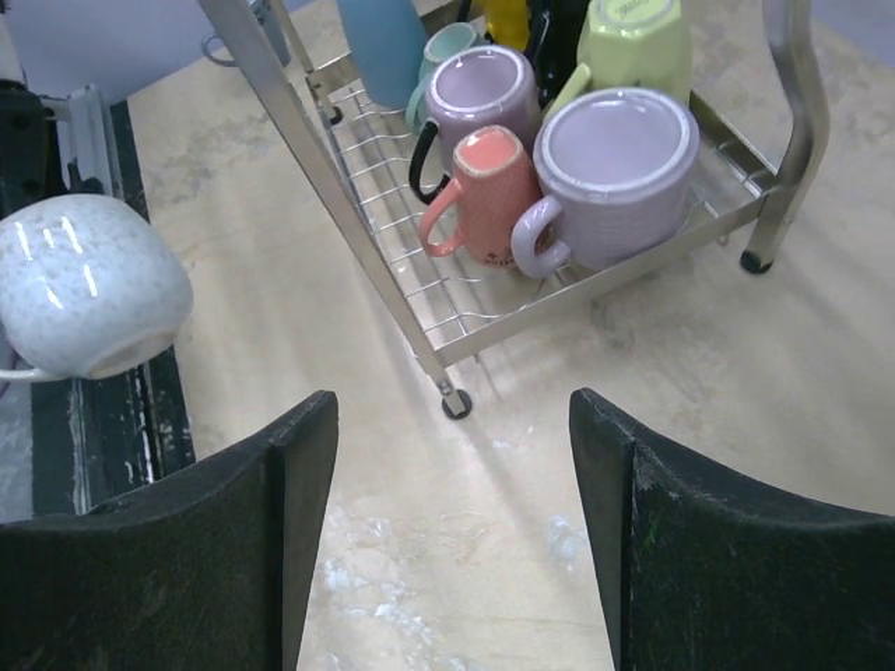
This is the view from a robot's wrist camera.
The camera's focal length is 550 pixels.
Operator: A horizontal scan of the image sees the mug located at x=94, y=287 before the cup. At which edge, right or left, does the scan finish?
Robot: right
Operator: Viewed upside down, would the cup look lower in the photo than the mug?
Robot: yes
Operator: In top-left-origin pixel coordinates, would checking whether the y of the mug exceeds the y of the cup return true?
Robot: yes
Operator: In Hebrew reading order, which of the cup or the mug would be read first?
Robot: the cup
